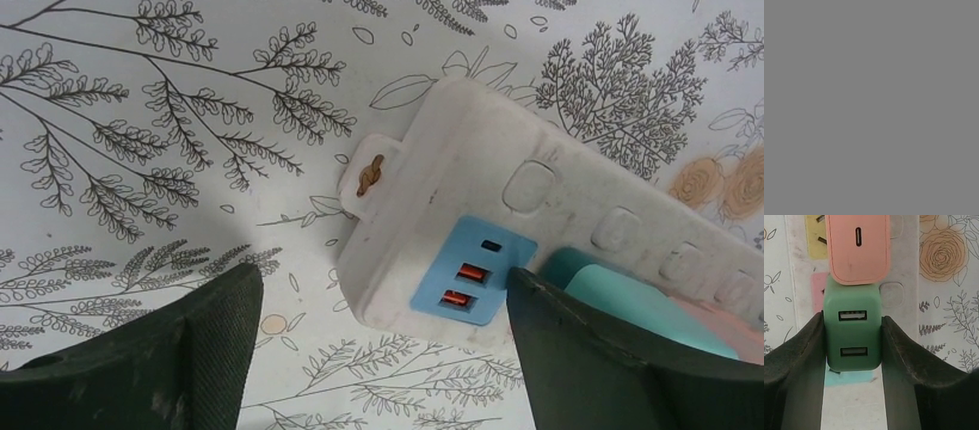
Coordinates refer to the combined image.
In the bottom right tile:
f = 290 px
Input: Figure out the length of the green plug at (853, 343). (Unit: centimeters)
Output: about 4.0 centimeters
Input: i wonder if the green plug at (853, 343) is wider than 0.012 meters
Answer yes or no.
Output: yes
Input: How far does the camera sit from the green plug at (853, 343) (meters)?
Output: about 0.127 meters
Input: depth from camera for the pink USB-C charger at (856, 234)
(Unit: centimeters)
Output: about 11.9 centimeters
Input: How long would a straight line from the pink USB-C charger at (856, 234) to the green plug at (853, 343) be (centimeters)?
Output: about 4.8 centimeters
